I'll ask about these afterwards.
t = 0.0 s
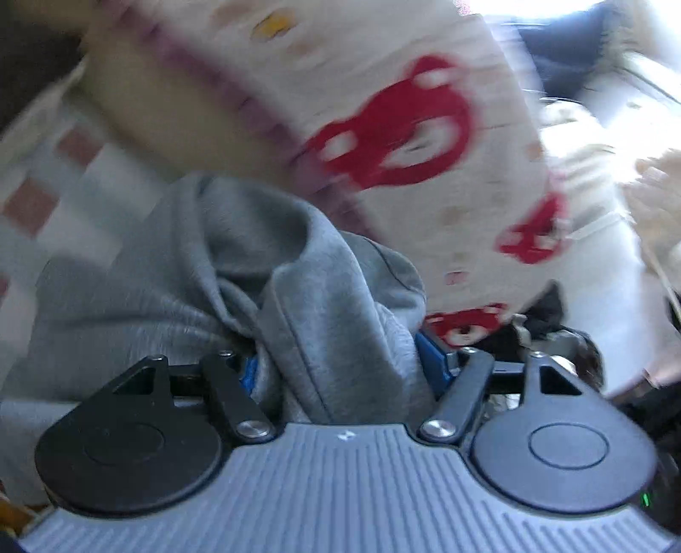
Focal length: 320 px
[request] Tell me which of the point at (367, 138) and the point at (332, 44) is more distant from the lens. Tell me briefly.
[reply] That would be the point at (367, 138).
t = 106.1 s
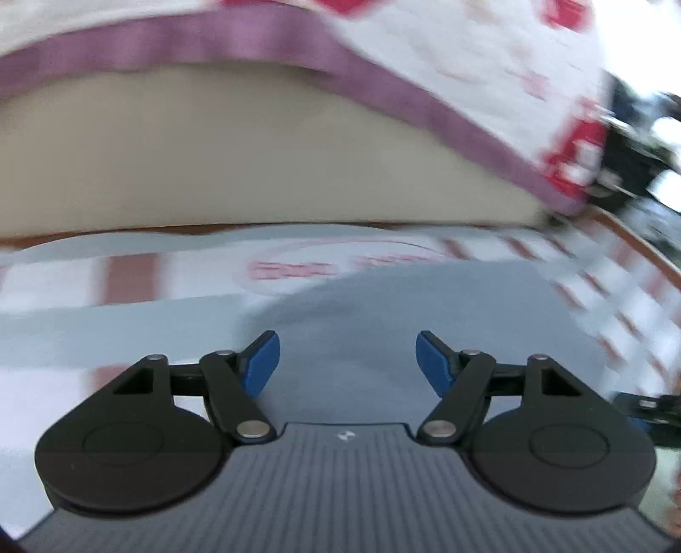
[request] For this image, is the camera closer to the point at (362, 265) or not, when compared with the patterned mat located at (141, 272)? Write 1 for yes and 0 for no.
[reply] 0
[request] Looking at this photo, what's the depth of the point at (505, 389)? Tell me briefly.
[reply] It's roughly 8.7cm from the lens.
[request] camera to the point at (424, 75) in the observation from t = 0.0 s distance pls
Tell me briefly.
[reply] Its depth is about 34.6cm.
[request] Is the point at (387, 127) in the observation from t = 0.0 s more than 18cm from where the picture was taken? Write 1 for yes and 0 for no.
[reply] 1
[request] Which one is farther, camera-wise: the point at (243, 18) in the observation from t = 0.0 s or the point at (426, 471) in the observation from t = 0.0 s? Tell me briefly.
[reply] Probably the point at (243, 18) in the observation from t = 0.0 s.
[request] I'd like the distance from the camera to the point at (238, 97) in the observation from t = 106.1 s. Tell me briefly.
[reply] Looks like 24.1cm.
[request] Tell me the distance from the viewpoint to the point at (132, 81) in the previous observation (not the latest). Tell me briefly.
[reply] Looks like 32.5cm.
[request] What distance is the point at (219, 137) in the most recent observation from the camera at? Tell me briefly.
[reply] Estimated at 26.1cm.
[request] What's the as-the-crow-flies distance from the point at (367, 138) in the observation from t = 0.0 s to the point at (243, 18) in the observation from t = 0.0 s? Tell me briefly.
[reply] My estimate is 23.4cm.
